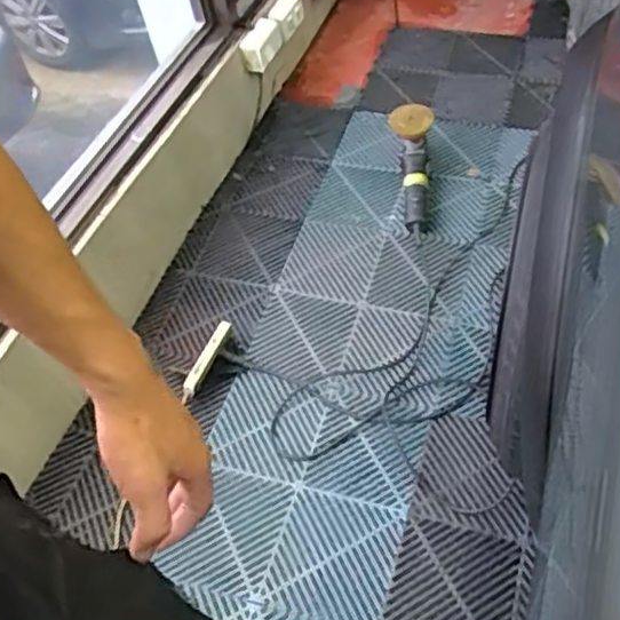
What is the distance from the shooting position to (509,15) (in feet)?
6.688

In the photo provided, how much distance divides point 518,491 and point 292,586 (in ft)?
1.294

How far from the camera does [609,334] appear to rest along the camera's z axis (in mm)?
1646

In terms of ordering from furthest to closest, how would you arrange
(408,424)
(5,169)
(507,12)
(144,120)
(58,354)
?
(507,12)
(144,120)
(408,424)
(58,354)
(5,169)

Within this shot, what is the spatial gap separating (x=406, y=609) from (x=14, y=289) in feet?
3.012

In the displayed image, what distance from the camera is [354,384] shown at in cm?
138.3

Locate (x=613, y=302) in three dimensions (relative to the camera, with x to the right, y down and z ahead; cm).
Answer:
(71.6, -1.6, 165.4)

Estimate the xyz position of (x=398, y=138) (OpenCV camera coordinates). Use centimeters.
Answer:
(20.3, -39.1, 161.9)

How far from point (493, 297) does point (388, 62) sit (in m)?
0.849

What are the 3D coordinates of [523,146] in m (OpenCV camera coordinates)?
(0.502, -0.383, 1.641)

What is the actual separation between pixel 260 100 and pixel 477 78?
571 mm

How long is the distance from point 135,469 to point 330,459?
2.821 ft

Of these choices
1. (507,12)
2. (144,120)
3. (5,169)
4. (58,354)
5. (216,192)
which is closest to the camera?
(5,169)

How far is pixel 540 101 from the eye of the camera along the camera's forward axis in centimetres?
175.2

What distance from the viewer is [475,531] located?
1.197 metres

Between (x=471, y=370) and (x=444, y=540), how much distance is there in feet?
1.062

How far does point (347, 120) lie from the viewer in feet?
5.986

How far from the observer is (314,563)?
1.206 meters

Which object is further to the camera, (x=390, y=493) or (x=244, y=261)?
(x=244, y=261)

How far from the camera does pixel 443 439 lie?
1.300 metres

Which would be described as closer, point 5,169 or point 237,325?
point 5,169

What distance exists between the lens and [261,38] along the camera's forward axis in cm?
168.8

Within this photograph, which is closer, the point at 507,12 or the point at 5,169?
the point at 5,169
